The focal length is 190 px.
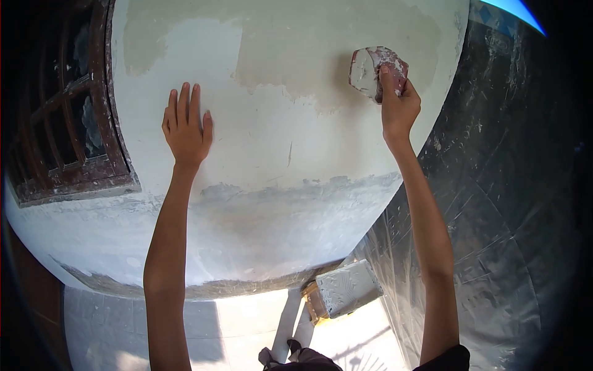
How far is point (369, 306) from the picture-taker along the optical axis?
3.952 ft

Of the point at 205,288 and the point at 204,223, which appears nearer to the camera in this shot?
the point at 204,223

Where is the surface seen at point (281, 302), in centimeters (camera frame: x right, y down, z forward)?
(-11.4, 86.9, 128.3)

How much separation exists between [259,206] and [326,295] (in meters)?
0.726

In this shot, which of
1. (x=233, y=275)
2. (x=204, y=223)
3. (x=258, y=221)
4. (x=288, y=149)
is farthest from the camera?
(x=233, y=275)

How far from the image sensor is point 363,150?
50.7 cm

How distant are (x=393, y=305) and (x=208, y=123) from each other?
154.2 cm

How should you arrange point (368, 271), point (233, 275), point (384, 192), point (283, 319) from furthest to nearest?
point (283, 319)
point (368, 271)
point (233, 275)
point (384, 192)

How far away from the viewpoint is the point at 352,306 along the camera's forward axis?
0.893m

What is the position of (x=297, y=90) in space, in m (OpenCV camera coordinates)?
(0.003, -0.199, 0.341)

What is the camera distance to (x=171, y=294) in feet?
0.601

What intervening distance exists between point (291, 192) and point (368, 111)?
0.305 m

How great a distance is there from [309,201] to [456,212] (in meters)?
0.601

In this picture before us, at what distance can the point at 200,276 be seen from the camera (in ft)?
2.666

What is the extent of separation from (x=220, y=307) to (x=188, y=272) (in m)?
0.644

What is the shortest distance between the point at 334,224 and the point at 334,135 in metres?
0.417

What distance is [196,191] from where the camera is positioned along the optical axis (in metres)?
0.438

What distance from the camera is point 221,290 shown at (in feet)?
3.350

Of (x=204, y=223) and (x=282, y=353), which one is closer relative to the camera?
(x=204, y=223)

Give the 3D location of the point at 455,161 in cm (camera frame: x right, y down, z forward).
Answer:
(60.6, -11.0, 52.7)

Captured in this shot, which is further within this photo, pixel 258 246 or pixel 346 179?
pixel 258 246

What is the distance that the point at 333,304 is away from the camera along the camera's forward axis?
0.906m

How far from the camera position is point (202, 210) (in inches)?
19.00
